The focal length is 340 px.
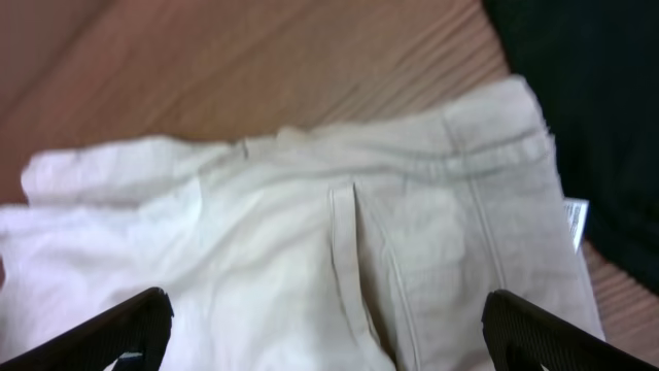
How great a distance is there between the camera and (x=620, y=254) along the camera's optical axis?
0.195 meters

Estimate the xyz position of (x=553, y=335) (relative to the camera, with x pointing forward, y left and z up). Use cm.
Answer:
(6.7, -4.6, -3.1)

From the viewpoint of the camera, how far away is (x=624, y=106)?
19.4cm

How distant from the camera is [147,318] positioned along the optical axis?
0.273 ft

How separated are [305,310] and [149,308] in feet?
0.614

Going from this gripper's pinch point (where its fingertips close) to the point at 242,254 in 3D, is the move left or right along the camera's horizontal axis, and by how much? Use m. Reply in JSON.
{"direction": "left", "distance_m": 0.071}

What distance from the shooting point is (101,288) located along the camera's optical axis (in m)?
0.333

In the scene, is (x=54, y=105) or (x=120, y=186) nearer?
(x=120, y=186)

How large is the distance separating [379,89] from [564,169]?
0.448ft

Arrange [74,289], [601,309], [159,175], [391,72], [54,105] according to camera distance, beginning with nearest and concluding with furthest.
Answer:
1. [601,309]
2. [391,72]
3. [159,175]
4. [74,289]
5. [54,105]

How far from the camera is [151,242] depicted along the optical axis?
0.316m

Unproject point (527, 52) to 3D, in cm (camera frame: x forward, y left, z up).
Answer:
(22.1, -13.4, 8.8)

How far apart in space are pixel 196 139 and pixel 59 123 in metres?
0.196

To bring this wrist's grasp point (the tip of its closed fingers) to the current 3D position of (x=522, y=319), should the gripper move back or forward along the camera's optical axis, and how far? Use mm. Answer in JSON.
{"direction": "back", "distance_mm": 18}

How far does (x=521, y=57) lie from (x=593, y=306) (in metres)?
0.163

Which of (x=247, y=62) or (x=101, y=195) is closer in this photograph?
(x=247, y=62)

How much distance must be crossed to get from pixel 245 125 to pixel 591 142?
0.253m

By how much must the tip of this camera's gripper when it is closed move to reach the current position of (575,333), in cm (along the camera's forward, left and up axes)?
(-2.9, -4.9, 0.5)

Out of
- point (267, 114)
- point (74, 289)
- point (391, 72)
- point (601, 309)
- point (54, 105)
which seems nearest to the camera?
point (601, 309)

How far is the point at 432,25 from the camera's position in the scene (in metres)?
0.251

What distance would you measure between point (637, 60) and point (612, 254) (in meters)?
0.114

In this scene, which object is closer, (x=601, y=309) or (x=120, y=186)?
(x=601, y=309)

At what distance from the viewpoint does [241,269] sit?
0.281m

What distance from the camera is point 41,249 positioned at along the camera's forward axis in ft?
1.176

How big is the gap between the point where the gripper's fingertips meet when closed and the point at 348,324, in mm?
164

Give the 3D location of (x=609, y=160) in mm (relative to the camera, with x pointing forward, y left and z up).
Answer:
(195, -167, 14)

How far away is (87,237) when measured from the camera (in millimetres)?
341
